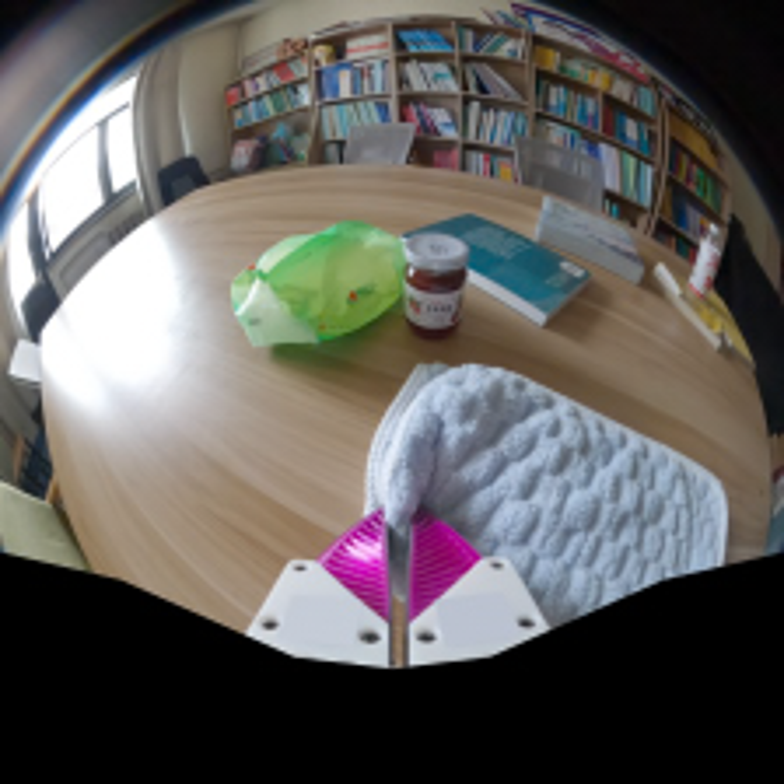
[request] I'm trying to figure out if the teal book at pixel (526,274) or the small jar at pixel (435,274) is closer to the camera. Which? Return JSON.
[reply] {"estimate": "small jar"}
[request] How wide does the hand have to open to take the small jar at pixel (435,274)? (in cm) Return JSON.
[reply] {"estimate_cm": 4.9}
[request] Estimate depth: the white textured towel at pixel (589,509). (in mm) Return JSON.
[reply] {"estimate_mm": 151}
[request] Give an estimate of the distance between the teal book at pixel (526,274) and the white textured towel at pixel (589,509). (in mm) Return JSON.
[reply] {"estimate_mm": 297}
